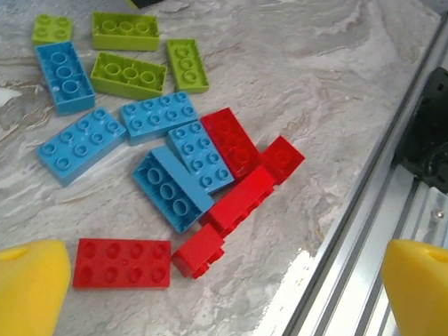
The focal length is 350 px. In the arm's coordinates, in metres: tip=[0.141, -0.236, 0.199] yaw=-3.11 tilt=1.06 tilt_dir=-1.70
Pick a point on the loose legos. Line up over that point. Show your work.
Loose legos: at (172, 163)
Where the gripper would land: (151, 321)
Offset right in the picture ≈ 0.000 m
Offset up in the picture ≈ 0.107 m
Picture right, in the arm's axes = (cos(yaw), sin(yaw)) = (cos(-3.11), sin(-3.11)) = (-1.000, -0.032)
Picture up, in the arm's axes = (-sin(yaw), cos(yaw)) = (0.032, -1.000)
Move = offset right × picture right + offset up × picture up = 0.000 × (-1.000, -0.032) + 0.107 × (0.032, -1.000) = (0.003, -0.107) m
New position = tip + move = (0.141, -0.236) + (0.003, -0.107) = (0.144, -0.343) m
Distance to move = √(0.003² + (-0.107)²) = 0.107 m
Lined up before the move (within 0.02 m)? 0.107 ≥ 0.02, so no
